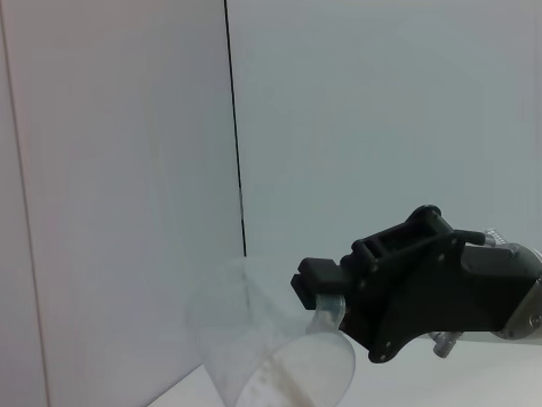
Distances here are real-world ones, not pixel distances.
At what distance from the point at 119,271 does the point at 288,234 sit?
298mm

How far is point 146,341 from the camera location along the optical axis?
74.6cm

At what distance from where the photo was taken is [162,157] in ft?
2.540

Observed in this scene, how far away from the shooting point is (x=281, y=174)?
92.9cm

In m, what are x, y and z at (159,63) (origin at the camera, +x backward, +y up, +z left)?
(-0.768, 0.153, 0.122)

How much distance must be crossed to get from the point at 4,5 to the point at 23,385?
0.309 meters

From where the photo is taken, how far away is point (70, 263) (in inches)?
24.99

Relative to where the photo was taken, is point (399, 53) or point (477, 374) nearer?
point (477, 374)

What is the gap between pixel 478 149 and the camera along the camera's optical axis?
2.730 ft

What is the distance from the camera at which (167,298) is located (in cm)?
78.5

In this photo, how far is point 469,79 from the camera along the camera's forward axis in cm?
82.2

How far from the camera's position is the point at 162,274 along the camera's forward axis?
30.52 inches

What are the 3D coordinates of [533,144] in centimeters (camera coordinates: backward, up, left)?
(-80.9, 6.8, -30.4)

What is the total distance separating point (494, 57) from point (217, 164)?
14.06 inches

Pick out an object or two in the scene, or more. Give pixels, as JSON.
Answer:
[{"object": "cup", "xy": [265, 364]}]

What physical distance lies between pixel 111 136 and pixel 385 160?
1.160 ft

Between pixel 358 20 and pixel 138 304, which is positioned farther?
pixel 358 20
